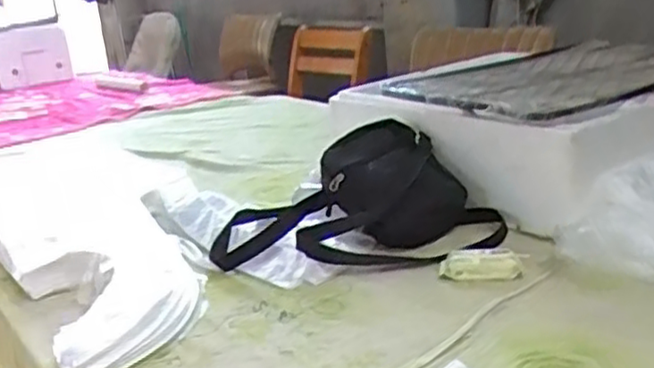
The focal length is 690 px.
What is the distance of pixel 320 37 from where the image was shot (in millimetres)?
2421

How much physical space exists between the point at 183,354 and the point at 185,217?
0.368 metres

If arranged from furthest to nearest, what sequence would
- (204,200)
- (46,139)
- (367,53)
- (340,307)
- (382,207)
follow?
1. (367,53)
2. (46,139)
3. (204,200)
4. (382,207)
5. (340,307)

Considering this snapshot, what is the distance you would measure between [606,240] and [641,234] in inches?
1.66

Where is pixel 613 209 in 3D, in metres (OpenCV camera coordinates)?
(0.349, 0.031, 0.843)

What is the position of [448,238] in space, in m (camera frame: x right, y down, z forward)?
(0.160, 0.071, 0.909)

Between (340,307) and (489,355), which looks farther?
(340,307)

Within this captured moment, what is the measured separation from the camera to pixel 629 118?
877 millimetres

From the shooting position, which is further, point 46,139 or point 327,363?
point 46,139

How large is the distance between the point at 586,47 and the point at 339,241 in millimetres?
619

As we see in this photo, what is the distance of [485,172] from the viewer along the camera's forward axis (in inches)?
35.55

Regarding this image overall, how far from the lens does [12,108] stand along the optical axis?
1.861m

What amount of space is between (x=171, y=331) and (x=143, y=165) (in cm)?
67.8

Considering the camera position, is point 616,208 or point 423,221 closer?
point 616,208

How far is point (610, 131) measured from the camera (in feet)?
2.836

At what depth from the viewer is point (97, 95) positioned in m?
2.054

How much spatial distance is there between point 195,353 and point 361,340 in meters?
0.177

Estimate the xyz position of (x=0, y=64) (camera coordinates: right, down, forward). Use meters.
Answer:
(-0.968, -0.354, 2.049)

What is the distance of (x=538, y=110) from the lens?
842mm

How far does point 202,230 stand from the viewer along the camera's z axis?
3.478 ft

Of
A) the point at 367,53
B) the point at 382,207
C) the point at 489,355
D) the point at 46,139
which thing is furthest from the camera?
the point at 367,53

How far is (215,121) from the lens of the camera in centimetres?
162.9

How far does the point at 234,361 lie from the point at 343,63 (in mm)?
1894
